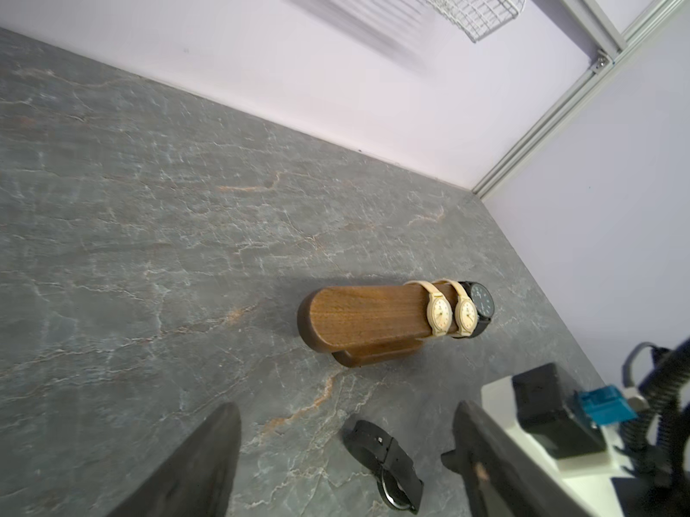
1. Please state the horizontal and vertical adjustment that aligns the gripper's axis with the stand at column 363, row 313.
1.9 cm right and 6.6 cm down
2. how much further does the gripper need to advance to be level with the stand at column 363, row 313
13.9 cm
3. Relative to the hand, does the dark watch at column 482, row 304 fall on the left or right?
right
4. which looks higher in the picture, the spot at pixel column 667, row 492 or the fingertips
the fingertips
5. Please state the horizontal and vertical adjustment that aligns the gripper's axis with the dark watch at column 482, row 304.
16.4 cm right and 11.2 cm down
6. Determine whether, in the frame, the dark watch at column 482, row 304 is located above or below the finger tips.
above
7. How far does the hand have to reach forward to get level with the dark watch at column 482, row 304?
21.5 cm
